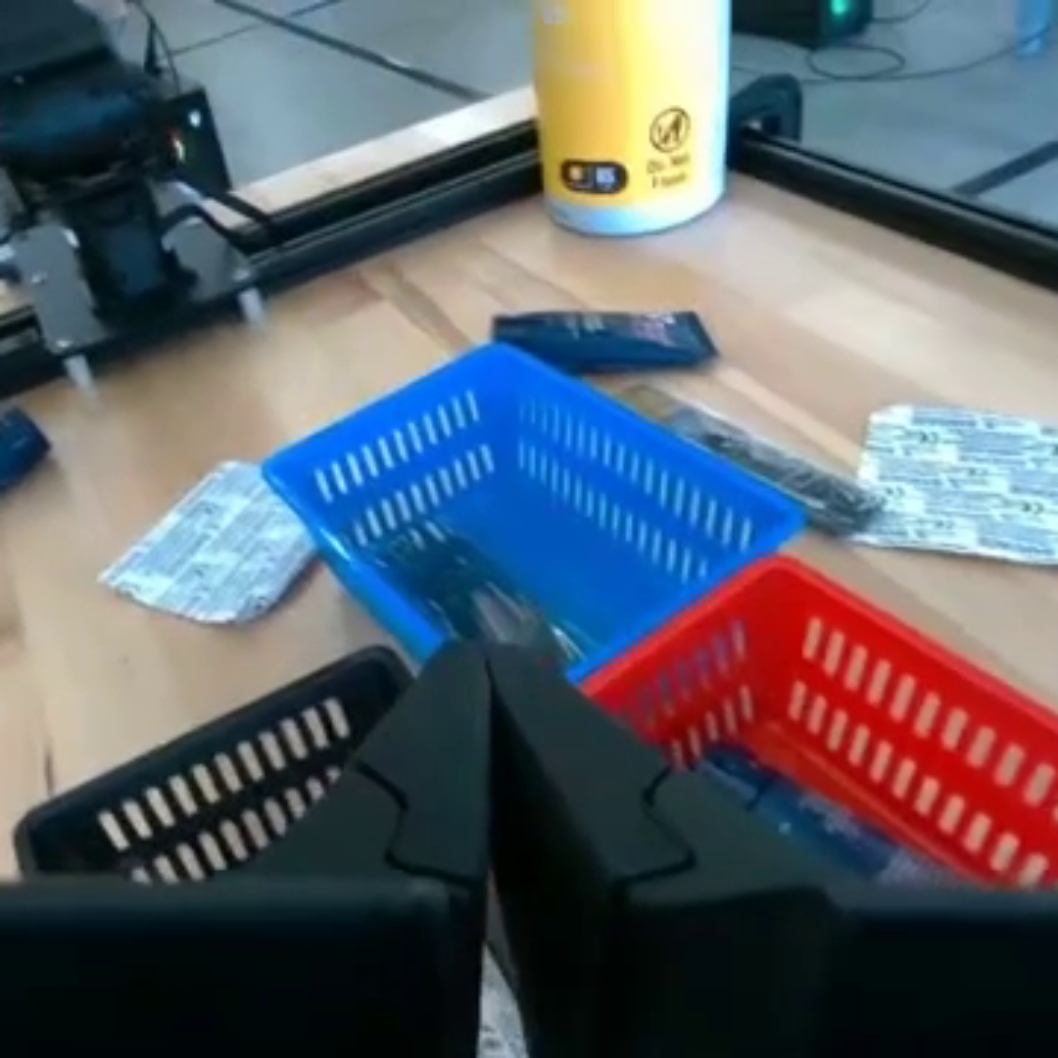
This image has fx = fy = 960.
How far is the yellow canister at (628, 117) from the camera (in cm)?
52.9
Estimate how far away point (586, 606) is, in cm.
33.9
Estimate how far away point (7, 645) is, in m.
0.384
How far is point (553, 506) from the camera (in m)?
0.377
